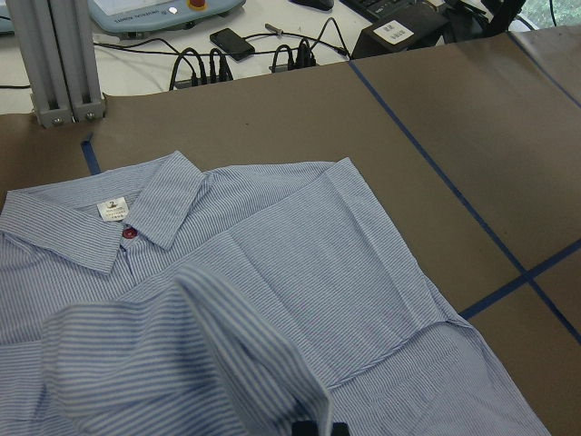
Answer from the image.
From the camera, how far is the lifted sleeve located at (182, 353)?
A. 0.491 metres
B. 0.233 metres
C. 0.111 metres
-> B.
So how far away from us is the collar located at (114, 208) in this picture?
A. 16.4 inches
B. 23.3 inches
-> A.
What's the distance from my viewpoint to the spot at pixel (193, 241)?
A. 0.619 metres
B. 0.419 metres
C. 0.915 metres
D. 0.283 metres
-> B.
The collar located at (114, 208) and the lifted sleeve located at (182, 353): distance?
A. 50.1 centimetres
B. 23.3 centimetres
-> B.
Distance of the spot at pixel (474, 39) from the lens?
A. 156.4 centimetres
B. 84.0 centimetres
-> B.
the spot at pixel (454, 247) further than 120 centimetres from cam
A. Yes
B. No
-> B.
